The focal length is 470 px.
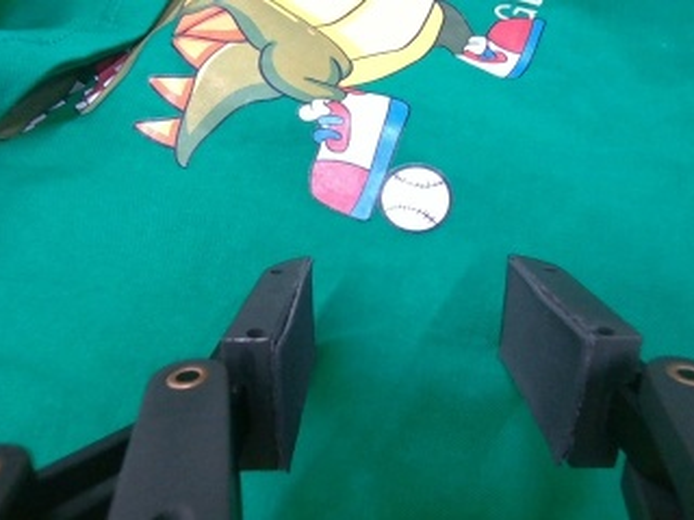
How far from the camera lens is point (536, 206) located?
121 mm

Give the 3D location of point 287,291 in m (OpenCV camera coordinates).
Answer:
(-0.011, 0.006, 0.086)

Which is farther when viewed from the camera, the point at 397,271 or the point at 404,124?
the point at 404,124

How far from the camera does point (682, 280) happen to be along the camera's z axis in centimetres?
10.6

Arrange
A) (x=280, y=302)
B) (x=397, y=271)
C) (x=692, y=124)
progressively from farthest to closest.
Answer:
(x=692, y=124)
(x=397, y=271)
(x=280, y=302)

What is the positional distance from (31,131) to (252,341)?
0.405 feet

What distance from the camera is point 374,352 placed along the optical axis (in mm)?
103

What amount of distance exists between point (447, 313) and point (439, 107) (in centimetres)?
6.9

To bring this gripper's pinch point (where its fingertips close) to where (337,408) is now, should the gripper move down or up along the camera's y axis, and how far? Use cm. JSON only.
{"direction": "down", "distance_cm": 2.3}

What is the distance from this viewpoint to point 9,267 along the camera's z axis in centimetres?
12.3

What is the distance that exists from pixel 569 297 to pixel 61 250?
121 mm

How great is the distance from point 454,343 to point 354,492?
1.44 inches

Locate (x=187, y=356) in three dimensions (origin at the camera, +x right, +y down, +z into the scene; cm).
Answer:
(-3.5, 2.1, 10.6)

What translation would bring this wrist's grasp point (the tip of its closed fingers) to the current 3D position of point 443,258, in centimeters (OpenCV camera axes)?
(0.8, -0.8, 0.3)

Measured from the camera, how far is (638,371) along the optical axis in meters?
0.066

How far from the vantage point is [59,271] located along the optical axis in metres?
0.121

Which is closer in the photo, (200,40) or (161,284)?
(161,284)

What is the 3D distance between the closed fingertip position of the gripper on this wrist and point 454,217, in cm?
2.4

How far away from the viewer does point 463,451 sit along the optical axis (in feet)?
0.306

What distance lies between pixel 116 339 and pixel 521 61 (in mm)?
144

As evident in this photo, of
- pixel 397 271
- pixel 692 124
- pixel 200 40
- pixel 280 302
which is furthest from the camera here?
pixel 200 40

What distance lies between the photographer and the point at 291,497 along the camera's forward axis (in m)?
0.092

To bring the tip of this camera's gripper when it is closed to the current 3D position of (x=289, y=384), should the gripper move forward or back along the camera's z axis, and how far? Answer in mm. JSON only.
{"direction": "back", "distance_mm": 36}

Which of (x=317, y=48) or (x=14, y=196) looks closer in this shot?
(x=14, y=196)

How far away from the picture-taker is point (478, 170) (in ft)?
0.421

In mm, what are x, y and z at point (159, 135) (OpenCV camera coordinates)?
(-56, -37, 144)

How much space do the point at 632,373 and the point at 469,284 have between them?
4.8 centimetres
